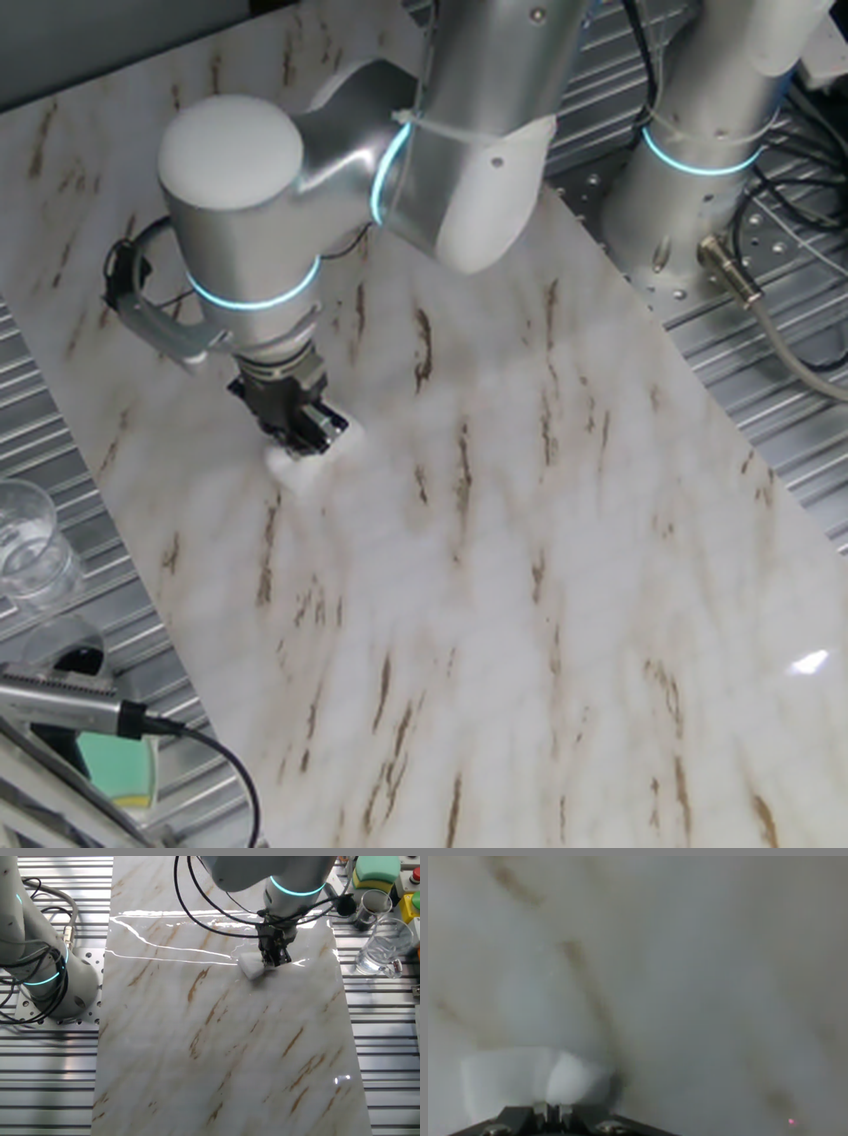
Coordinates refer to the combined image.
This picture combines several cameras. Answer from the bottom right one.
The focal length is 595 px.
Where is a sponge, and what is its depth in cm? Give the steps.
Location: (534, 1079)
Endpoints: (460, 1088), (612, 1070)
Size in the image = √((612 − 460)² + (1088 − 1070)²) = 153 px
Real size ≈ 6.9 cm
Distance from the camera = focal length × real size ÷ size in the image = 595 × 6.9 ÷ 153 = 26.8 cm
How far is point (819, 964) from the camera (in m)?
0.26
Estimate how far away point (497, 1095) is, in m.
0.26
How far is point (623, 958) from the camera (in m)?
0.27
